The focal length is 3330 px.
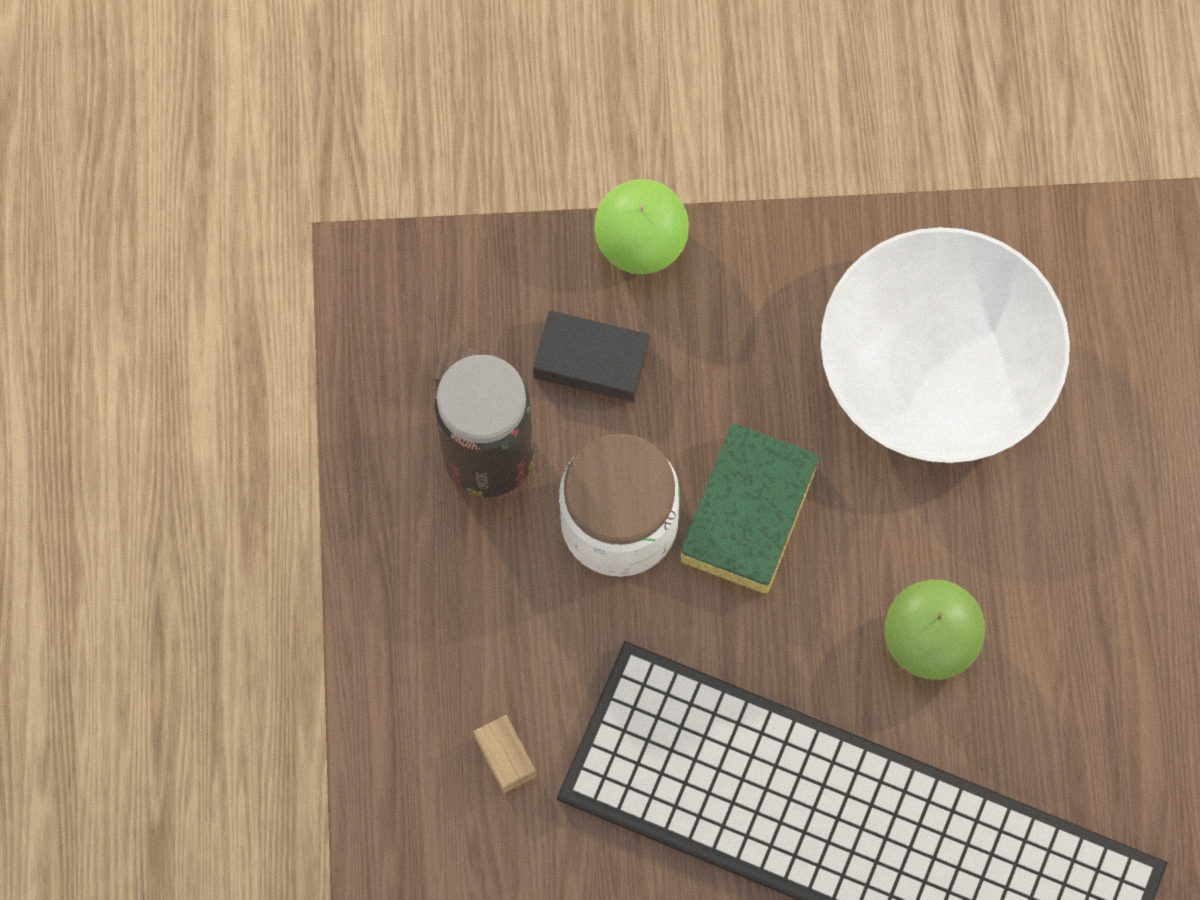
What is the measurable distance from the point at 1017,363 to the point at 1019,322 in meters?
0.03

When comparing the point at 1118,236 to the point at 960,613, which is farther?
the point at 1118,236

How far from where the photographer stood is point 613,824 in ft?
8.11

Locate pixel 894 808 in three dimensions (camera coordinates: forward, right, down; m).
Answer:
(2.458, 0.217, 0.265)

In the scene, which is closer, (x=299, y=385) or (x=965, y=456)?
(x=965, y=456)

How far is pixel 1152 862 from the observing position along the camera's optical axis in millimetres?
2448

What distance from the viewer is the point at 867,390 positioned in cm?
255.9

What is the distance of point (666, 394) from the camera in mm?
2572

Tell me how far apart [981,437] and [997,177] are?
2.962 ft

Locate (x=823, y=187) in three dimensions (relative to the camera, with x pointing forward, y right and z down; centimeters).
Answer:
(339.2, 22.8, -26.7)

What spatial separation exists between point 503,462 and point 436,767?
0.23m

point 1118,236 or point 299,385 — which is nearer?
point 1118,236

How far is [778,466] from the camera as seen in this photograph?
252.3 cm

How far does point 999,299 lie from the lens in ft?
8.45

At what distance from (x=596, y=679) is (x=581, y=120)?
41.08 inches

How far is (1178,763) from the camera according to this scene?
8.149 ft

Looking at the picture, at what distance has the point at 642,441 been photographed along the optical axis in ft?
8.08
